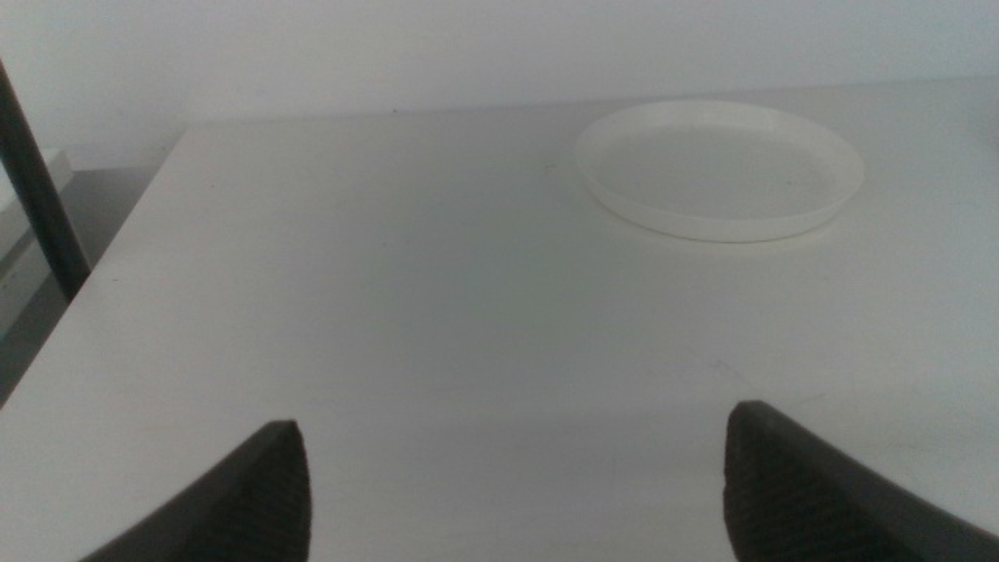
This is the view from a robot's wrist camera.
Distance from the jaw tips to the dark upright bar near (38, 186) along the approach axis? (in cm)
27.9 cm
Which side would I find the dark upright bar near (38, 186) on relative to my fingers, left or right?
left
